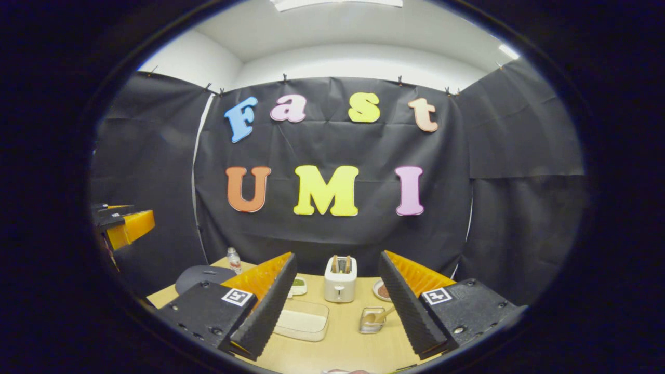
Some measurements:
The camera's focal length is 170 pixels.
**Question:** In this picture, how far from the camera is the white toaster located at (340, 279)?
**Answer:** 52.1 cm or so.

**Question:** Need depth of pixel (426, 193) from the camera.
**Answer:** About 84.7 cm.

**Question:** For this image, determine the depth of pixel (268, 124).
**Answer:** 91.9 cm from the camera.

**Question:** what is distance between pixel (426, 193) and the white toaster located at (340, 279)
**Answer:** approx 68.7 cm

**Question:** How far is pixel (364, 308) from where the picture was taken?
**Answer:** Maybe 48.4 cm.

